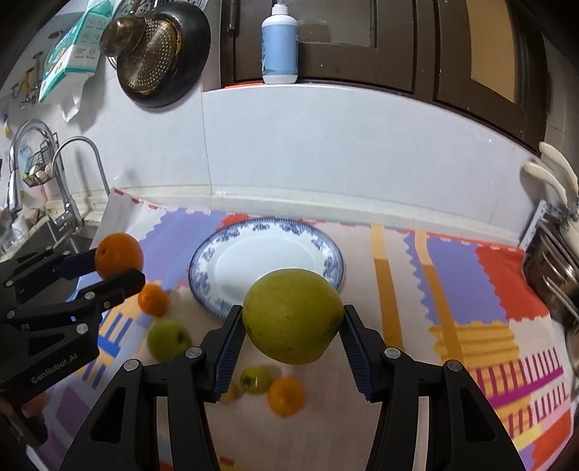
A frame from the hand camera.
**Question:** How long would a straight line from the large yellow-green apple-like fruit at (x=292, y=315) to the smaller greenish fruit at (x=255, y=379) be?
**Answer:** About 0.119 m.

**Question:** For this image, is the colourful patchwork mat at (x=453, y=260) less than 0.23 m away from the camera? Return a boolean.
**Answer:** false

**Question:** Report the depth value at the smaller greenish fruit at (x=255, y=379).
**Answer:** It's about 0.160 m away.

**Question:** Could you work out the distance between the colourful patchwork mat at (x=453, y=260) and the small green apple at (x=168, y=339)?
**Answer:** Best guess: 0.433 m.

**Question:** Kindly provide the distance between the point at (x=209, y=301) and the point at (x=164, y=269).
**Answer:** Estimated: 0.117 m.

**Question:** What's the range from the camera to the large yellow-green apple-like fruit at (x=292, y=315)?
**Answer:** Its depth is about 0.088 m.

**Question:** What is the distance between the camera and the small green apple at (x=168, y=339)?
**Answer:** Its depth is about 0.170 m.

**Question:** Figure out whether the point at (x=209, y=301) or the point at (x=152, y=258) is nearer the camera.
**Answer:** the point at (x=209, y=301)

